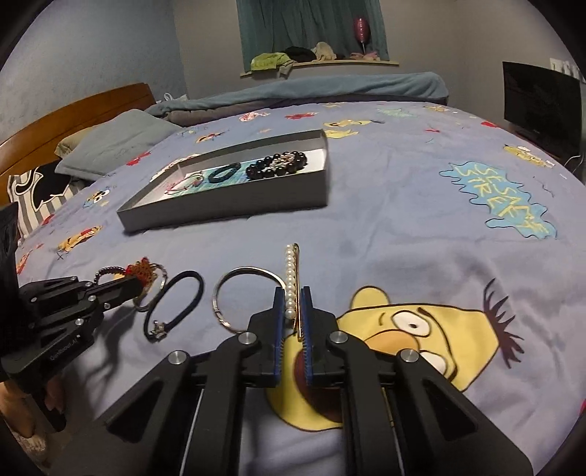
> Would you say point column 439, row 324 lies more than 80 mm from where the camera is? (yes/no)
yes
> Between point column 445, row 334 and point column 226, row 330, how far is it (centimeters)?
12.7 cm
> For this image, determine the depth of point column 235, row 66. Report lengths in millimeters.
1803 mm
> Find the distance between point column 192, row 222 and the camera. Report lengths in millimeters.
240 mm
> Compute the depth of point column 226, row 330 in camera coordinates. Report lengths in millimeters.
124 mm
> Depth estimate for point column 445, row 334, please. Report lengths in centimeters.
9.4 cm
